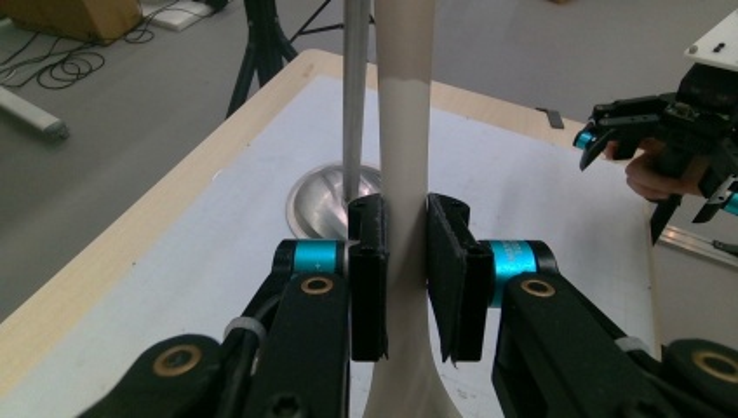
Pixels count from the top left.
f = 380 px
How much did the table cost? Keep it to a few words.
Can't tell from a photo.

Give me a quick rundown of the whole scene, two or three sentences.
A black gripper with teal accents is holding a pale, upright shaft over a white-topped table with a wooden border. A shiny round metal piece with a grey rod rising from it is on the table behind. Another black gripper with a person's hand by it is on the right, and cables and a brown box are on the floor at upper left.

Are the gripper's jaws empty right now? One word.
No

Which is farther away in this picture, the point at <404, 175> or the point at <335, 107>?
the point at <335, 107>

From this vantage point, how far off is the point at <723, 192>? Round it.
11 inches

